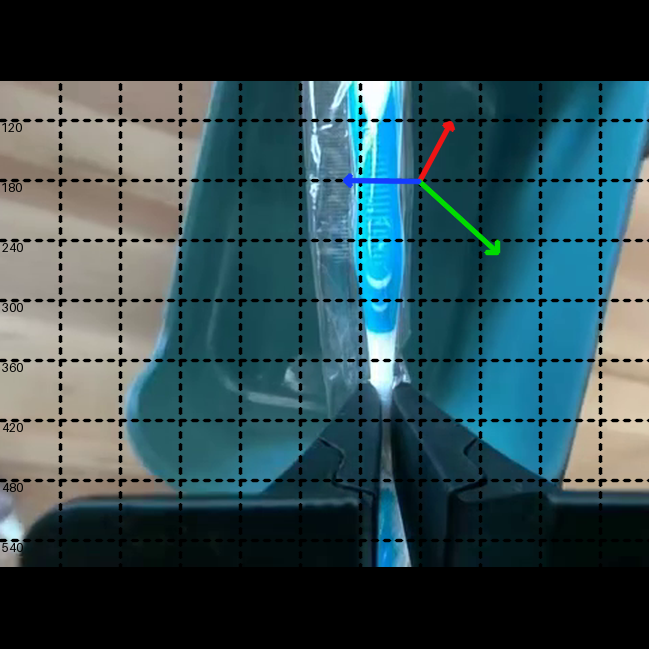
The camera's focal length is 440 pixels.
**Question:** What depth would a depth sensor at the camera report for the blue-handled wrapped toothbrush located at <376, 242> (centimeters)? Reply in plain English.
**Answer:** From the lens, the blue-handled wrapped toothbrush located at <376, 242> is about 10.2cm away.

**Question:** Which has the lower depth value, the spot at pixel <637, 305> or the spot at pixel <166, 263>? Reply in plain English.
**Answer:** Comparing the spot at pixel <637, 305> and the spot at pixel <166, 263>, the smaller distance from the camera belongs to the spot at pixel <166, 263>.

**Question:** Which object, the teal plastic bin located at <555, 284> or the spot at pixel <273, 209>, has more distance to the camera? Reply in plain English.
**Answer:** From the camera's viewpoint, the farther of the teal plastic bin located at <555, 284> and the spot at pixel <273, 209> is the spot at pixel <273, 209>.

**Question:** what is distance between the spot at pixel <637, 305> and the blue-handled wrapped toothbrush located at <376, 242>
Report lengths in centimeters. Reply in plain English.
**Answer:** The spot at pixel <637, 305> and the blue-handled wrapped toothbrush located at <376, 242> are 22.6cm apart.

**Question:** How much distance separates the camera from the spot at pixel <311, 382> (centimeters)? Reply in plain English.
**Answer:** The picture puts the spot at pixel <311, 382> at a depth of 20.5cm.

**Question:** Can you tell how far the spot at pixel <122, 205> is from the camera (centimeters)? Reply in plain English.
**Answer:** Seen from the camera, the spot at pixel <122, 205> lies at a depth of 18.3cm.

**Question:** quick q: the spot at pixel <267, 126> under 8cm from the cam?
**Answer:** no

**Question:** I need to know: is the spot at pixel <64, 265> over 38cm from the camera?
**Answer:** no

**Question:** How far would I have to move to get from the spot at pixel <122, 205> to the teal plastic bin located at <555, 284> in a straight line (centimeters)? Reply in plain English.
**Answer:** The spot at pixel <122, 205> and the teal plastic bin located at <555, 284> sit about 17.7cm from each other.

